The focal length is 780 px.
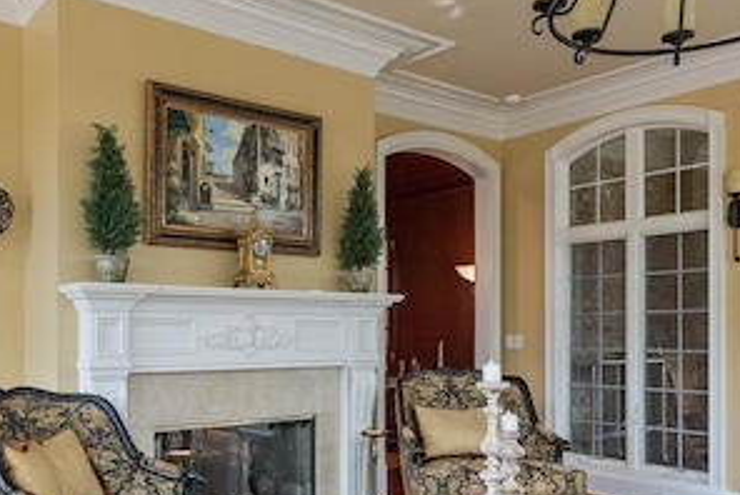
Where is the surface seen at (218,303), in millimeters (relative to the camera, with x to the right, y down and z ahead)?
(-783, 292, 3952)

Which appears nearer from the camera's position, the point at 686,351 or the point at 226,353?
the point at 226,353

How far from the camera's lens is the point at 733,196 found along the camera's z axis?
17.7ft

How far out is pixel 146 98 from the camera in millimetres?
3942

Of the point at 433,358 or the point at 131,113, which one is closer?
the point at 131,113

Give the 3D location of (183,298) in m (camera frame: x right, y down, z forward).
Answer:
(-0.93, 0.26, 3.80)

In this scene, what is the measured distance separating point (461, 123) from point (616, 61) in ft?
3.90

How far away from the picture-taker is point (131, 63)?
392 cm

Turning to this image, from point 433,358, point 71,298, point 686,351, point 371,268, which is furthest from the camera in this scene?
point 433,358

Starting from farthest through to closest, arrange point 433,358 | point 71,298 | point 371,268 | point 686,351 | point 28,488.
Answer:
point 433,358 > point 686,351 > point 371,268 > point 71,298 > point 28,488

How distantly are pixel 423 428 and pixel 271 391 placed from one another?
0.87 m

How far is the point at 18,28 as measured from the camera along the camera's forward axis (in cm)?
405

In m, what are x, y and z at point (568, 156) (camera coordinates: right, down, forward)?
(1.50, -0.67, 6.43)

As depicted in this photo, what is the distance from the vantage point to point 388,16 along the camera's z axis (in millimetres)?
4753

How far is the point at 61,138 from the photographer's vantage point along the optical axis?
143 inches

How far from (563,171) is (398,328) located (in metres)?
3.58

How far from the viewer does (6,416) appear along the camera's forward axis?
9.81ft

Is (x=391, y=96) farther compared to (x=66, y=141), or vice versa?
(x=391, y=96)

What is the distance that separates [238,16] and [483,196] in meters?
3.04

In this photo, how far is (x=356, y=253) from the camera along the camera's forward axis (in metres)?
4.66

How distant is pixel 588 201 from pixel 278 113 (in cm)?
289

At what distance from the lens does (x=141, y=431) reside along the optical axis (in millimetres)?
3680

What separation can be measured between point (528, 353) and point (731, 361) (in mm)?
1539
